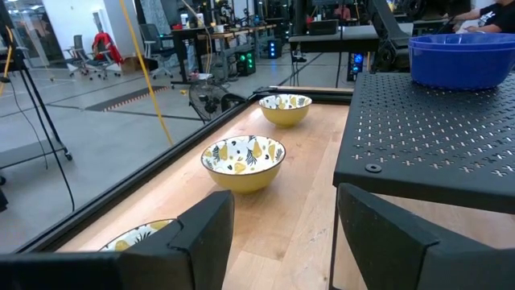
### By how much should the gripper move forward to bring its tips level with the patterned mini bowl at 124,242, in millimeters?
108 millimeters

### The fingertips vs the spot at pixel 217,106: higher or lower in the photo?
lower

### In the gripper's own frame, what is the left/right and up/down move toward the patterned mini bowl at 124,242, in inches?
left: 5.6 inches; down: 4.6 inches

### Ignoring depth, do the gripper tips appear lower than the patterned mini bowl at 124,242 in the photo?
no

